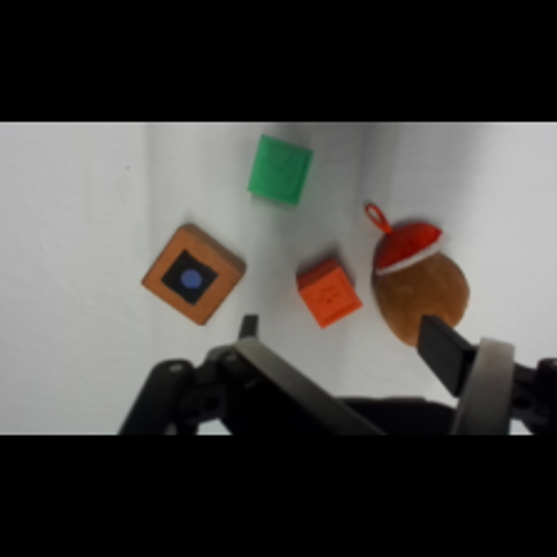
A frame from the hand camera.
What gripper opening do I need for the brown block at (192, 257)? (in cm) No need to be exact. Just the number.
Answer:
9
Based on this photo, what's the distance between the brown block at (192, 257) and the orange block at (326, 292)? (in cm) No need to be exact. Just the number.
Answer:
16
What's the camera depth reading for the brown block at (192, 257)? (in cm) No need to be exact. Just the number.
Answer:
35
